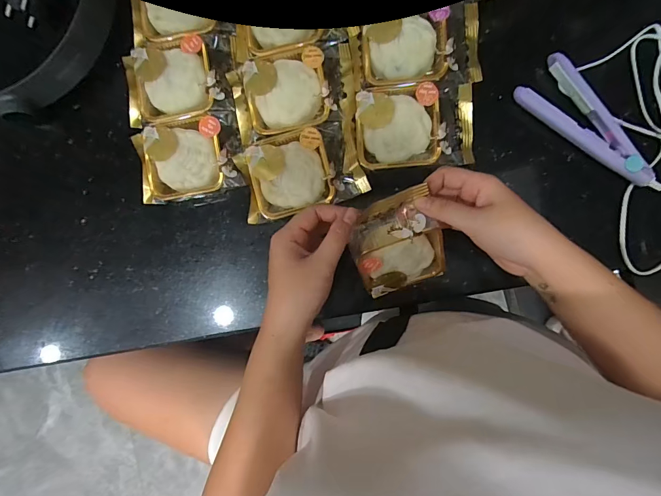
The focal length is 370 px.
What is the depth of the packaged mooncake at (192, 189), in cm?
44.5
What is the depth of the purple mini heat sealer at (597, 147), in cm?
40.6
